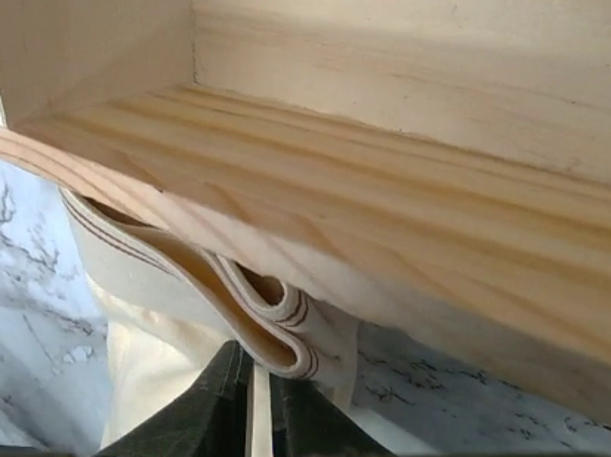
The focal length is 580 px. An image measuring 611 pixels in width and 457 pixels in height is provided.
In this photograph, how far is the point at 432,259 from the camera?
0.066 m

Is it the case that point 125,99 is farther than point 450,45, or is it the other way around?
point 125,99

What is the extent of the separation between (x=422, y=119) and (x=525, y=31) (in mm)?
21

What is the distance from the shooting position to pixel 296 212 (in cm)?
7.5

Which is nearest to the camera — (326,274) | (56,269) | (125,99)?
(326,274)

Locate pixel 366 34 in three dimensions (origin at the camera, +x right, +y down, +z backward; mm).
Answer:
(10, -33, -104)

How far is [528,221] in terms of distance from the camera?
0.076 meters

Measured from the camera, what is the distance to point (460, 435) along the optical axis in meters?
0.126

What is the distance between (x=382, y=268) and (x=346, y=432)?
0.111ft

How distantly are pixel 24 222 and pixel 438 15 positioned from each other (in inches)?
6.97

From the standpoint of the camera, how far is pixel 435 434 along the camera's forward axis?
13.1 centimetres

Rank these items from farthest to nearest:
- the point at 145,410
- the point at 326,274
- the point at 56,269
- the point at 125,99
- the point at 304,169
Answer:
the point at 56,269, the point at 145,410, the point at 125,99, the point at 304,169, the point at 326,274

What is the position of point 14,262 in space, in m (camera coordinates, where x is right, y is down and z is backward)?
(-0.120, 0.014, -0.233)

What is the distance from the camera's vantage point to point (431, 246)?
69 mm

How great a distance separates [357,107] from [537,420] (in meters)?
0.071

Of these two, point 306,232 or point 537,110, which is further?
point 537,110

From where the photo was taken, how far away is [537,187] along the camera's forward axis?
3.44 inches

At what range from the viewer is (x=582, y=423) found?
0.356 ft

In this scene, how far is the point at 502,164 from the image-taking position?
0.309 ft

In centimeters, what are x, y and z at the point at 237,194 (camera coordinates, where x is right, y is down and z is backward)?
(-0.9, -0.4, -7.8)

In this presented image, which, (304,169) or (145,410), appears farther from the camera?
(145,410)

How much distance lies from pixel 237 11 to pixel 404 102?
0.040 meters

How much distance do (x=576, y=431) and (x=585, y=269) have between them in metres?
0.060
